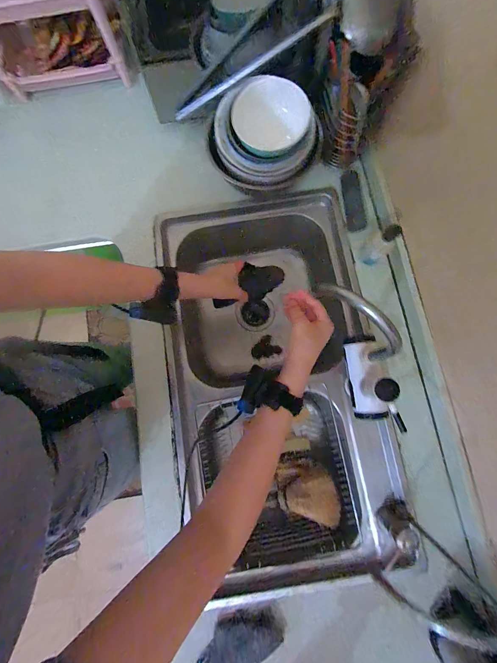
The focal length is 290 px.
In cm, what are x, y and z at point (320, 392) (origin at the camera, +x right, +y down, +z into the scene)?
(14.5, 12.0, 61.1)

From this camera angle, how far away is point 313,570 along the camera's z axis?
55.8cm

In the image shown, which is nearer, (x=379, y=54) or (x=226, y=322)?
(x=379, y=54)

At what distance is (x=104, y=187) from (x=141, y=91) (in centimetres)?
28.6

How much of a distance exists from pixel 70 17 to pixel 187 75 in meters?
0.275

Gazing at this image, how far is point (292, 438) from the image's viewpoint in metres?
0.699

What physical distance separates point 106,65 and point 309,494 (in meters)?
1.062

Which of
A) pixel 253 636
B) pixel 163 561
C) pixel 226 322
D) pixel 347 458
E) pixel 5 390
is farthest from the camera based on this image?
pixel 226 322

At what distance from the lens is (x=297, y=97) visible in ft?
1.755

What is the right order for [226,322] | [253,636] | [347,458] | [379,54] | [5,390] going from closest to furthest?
[5,390] < [379,54] < [253,636] < [347,458] < [226,322]

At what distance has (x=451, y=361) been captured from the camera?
565 millimetres

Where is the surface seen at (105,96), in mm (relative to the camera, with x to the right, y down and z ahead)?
(-376, -617, 711)

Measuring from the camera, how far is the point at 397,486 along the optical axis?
0.591 metres

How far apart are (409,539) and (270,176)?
0.687 metres

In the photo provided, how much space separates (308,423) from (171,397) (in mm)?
319

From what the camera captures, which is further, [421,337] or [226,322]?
[226,322]

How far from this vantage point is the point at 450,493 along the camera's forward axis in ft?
1.711

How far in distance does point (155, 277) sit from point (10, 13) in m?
0.648

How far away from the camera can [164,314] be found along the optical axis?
0.467 meters

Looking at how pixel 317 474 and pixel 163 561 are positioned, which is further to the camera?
pixel 317 474

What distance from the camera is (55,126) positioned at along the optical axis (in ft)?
2.469

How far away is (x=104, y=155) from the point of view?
0.830 metres

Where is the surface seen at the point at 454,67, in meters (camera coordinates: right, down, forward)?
(0.321, -0.416, 0.439)
